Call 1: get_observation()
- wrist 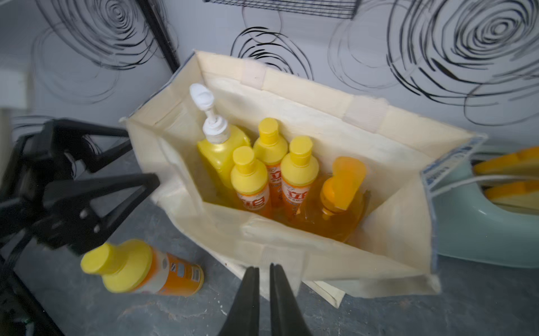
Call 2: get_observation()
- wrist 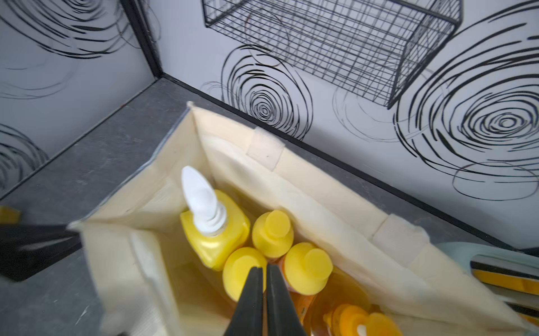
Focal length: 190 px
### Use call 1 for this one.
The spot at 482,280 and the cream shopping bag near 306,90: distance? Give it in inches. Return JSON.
{"value_in": 17.6}

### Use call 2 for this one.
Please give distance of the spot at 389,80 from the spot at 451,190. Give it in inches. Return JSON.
{"value_in": 12.4}

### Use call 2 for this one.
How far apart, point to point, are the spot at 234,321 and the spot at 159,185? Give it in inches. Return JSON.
{"value_in": 7.0}

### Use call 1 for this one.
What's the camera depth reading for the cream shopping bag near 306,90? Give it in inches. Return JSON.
{"value_in": 9.7}

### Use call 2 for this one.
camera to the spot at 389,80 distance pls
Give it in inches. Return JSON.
{"value_in": 14.7}

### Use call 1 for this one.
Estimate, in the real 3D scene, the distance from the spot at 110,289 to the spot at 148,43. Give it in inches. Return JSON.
{"value_in": 29.8}

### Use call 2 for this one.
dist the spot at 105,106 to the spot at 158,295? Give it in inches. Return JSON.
{"value_in": 25.7}

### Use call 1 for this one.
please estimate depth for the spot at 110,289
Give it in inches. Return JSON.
{"value_in": 8.3}

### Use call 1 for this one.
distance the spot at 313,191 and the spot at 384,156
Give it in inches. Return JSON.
{"value_in": 3.7}

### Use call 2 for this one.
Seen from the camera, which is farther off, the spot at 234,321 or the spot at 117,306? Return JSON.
{"value": "spot at 117,306"}

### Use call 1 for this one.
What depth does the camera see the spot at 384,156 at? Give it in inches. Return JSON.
{"value_in": 8.5}

